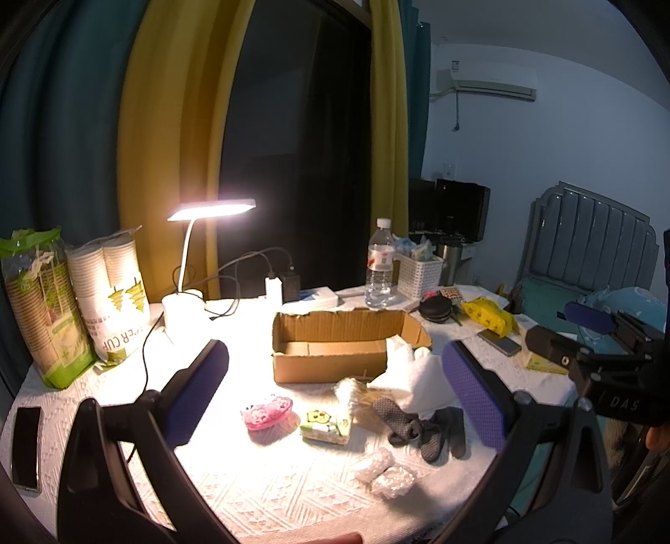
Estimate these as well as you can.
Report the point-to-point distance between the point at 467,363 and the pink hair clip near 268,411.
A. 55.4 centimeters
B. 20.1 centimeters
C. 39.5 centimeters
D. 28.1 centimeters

D. 28.1 centimeters

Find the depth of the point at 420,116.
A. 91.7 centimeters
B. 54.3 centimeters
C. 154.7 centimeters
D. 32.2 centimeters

C. 154.7 centimeters

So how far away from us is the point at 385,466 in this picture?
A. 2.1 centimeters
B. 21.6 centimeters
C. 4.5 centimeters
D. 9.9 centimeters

B. 21.6 centimeters

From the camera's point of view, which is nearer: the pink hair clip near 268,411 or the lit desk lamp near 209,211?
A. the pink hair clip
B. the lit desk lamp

A. the pink hair clip

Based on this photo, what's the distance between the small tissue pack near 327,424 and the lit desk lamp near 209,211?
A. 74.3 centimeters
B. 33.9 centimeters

B. 33.9 centimeters

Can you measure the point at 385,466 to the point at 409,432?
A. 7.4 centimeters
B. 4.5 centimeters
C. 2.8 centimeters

A. 7.4 centimeters

